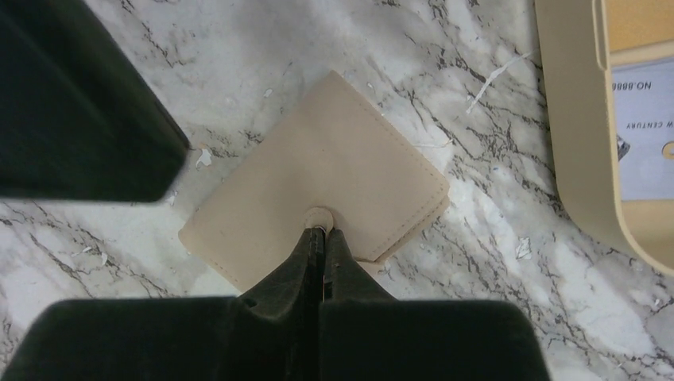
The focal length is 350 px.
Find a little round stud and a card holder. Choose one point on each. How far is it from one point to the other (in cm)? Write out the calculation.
Little round stud: pixel (319, 216), depth: about 16.0 cm
Card holder: pixel (318, 182), depth: about 16.0 cm
Difference in the image plane: about 1.5 cm
Depth difference = 16.0 - 16.0 = 0.0 cm
Straight-line distance = sqrt(difference in the image plane^2 + depth difference^2) = sqrt(1.5^2 + 0.0^2) = 1.5 cm
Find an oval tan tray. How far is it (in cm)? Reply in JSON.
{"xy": [572, 159], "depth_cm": 13.8}
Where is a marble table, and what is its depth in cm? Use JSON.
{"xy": [87, 262], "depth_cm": 17.7}
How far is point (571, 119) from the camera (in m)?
0.132
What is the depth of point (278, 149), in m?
0.159
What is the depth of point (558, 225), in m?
0.165
